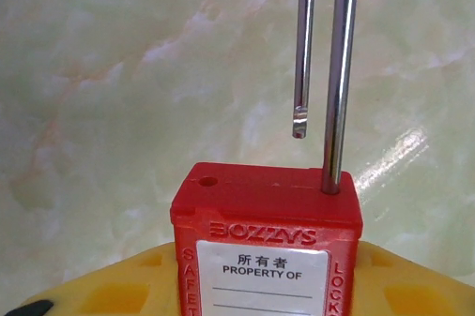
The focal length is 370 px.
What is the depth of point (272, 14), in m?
0.174
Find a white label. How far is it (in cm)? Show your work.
Pixel: (263, 293)
Endpoints: (201, 292), (324, 302)
Apparent size = sqrt((324 - 201)^2 + (302 - 292)^2) = 123 px
Physical size: about 2.6 cm
Depth = focal length * physical size / apparent size = 370 * 2.6 / 123 = 7.8 cm
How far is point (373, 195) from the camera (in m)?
0.187
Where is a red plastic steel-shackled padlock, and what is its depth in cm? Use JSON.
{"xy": [267, 236], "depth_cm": 7.3}
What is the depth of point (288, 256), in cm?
7.3
